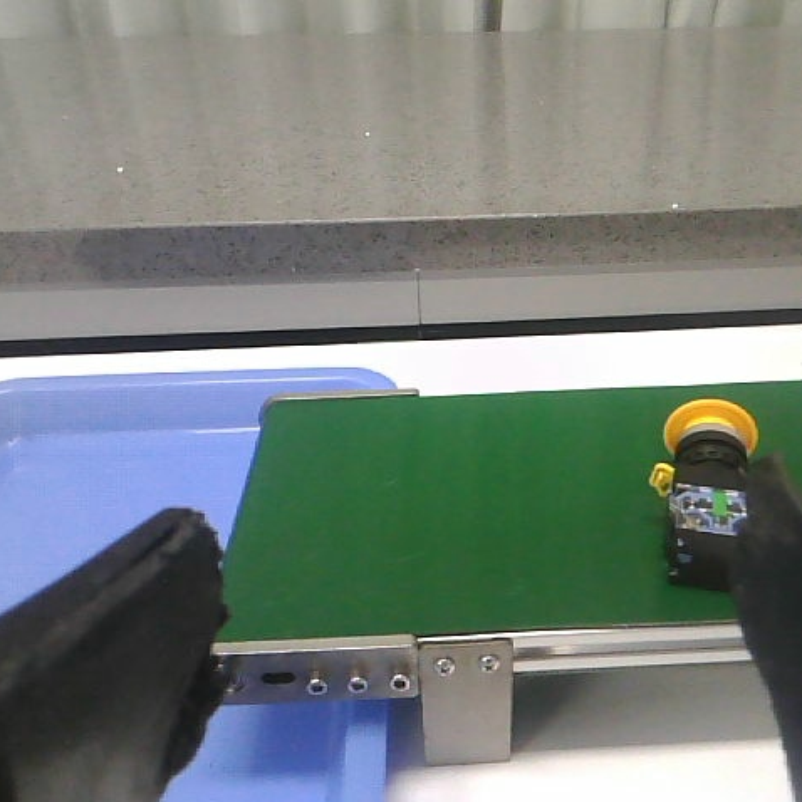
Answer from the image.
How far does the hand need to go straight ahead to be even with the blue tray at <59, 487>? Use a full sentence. Moving straight along its axis, the tool tip reaches the level of the blue tray at <59, 487> after 30.3 cm.
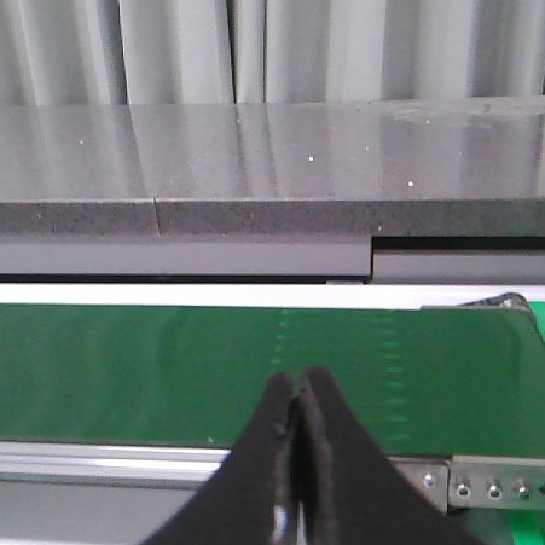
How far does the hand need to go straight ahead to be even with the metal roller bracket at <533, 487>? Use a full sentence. Moving straight along its axis, the tool tip reaches the level of the metal roller bracket at <533, 487> after 13.1 cm.
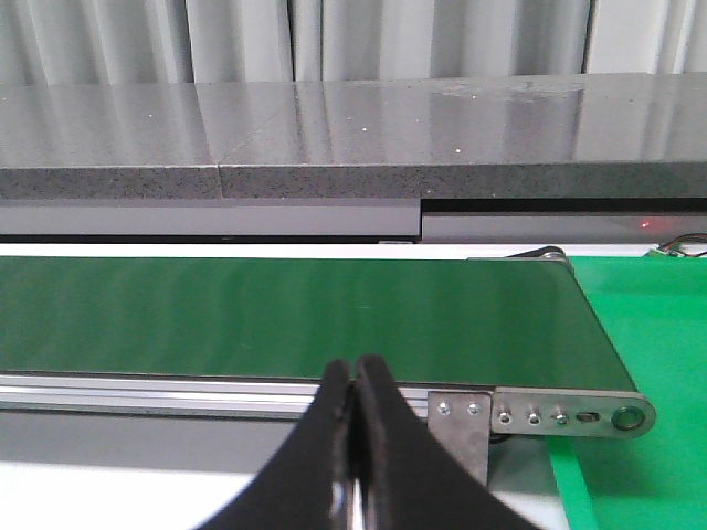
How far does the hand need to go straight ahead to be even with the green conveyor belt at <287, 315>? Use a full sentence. Moving straight along its axis, the tool tip reaches the level of the green conveyor belt at <287, 315> after 23.2 cm.
